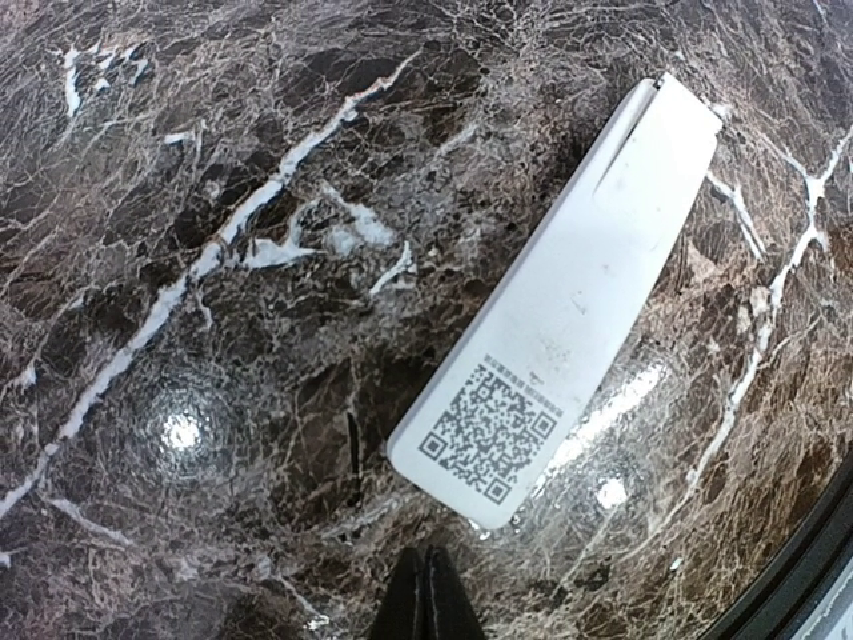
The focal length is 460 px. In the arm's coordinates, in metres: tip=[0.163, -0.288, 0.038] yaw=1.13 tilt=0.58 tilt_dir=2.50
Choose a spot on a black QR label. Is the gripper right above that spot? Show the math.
Black QR label: at (493, 430)
Spot straight below the gripper: (412, 527)
Offset right in the image ≈ 0.018 m
Offset up in the image ≈ 0.030 m
Image right, in the arm's axes = (cos(yaw), sin(yaw)) = (cos(1.13), sin(1.13)) = (0.427, 0.904)
Image up, in the arm's axes = (-sin(yaw), cos(yaw)) = (-0.904, 0.427)
Move = offset right × image right + offset up × image up = 0.018 × (0.427, 0.904) + 0.030 × (-0.904, 0.427) = (-0.019, 0.029) m
New position = tip + move = (0.163, -0.288) + (-0.019, 0.029) = (0.144, -0.259) m
Distance to move = √((-0.019)² + 0.029²) = 0.035 m
Lined up (within 0.02 m)? 0.035 ≥ 0.02, so no
